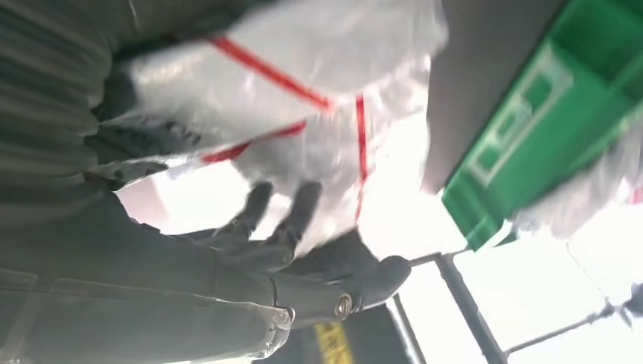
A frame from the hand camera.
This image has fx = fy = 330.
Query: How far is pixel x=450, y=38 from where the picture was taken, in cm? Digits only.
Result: 22.9
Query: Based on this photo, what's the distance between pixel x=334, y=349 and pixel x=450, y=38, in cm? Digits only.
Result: 25.8
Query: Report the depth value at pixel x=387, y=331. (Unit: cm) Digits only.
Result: 28.3
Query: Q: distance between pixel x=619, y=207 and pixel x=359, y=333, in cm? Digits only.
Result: 24.6
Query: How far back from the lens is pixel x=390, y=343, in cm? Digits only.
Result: 27.8
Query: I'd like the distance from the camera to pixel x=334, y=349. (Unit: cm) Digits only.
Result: 27.3
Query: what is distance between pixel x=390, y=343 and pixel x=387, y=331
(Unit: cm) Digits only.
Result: 0.9
